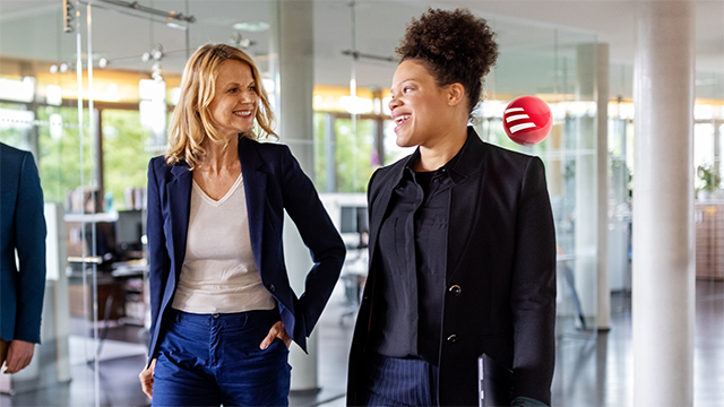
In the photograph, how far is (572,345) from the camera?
7.15 m

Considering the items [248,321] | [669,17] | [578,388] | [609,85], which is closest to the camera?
[248,321]

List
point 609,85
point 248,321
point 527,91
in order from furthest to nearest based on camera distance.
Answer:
point 609,85, point 527,91, point 248,321

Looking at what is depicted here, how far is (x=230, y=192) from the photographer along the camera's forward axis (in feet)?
6.68

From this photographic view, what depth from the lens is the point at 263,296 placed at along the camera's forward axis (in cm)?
204

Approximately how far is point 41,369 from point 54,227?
1051mm

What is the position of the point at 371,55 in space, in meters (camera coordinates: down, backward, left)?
(-1.16, -5.65, -0.08)

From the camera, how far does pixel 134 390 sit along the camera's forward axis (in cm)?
559

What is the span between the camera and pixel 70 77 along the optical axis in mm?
4871

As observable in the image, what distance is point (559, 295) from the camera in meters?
7.38

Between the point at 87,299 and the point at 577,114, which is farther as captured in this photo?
the point at 577,114

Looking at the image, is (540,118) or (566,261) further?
(566,261)

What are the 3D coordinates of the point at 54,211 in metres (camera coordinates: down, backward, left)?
(0.07, -5.53, 2.36)

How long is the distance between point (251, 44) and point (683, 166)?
121 inches

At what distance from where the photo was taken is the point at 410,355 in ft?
5.16

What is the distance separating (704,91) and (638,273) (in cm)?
423

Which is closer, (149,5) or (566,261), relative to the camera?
(149,5)

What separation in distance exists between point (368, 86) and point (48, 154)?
96.2 inches

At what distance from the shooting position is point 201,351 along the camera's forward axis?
77.5 inches

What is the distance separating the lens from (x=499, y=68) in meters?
6.32

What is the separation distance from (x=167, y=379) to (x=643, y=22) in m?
4.01

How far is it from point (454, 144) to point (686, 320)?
377cm

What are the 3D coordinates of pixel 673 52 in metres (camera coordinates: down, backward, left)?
(-0.97, -4.63, -2.01)
